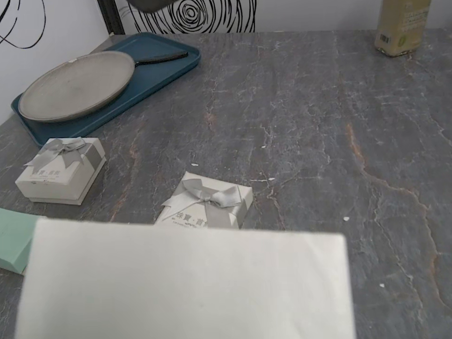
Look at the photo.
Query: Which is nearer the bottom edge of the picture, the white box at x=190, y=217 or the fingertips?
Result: The fingertips
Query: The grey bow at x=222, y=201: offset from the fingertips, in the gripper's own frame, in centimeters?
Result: 3.3 right; 8.5 down; 17.4 forward
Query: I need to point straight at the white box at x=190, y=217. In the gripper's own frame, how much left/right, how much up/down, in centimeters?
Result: 0.4 right; 9.6 down
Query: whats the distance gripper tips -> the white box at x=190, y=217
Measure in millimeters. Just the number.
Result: 193
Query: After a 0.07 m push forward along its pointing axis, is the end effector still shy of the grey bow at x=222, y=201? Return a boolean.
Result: True
